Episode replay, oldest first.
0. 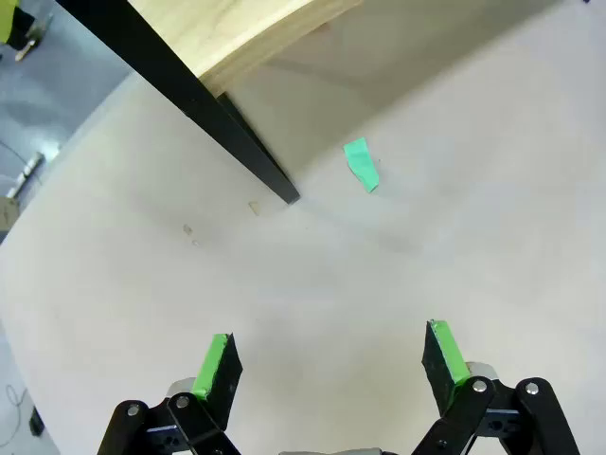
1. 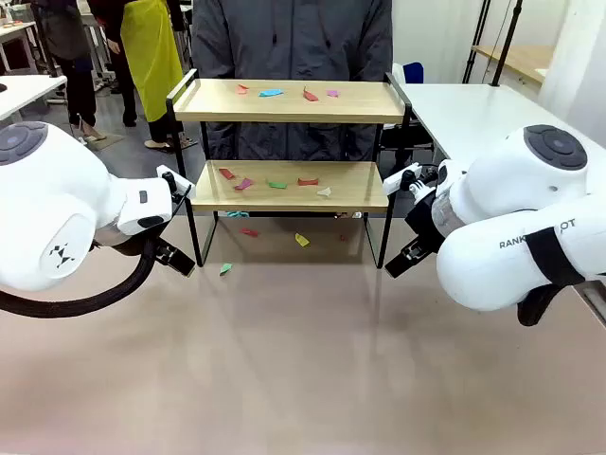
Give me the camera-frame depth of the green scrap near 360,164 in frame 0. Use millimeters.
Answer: That's 246 millimeters.
